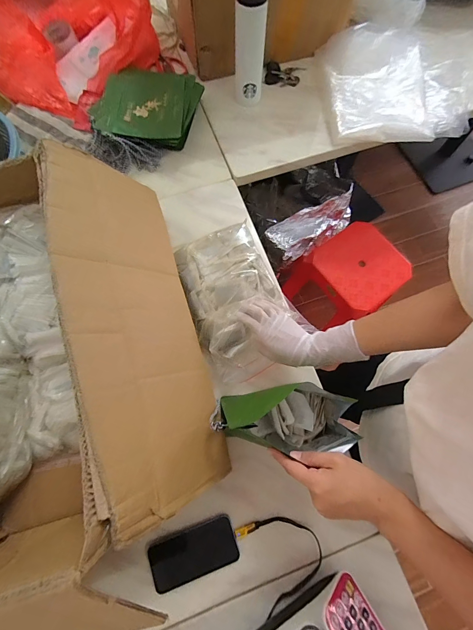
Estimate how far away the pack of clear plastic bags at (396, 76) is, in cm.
76.0
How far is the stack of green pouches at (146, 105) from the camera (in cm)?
71.2
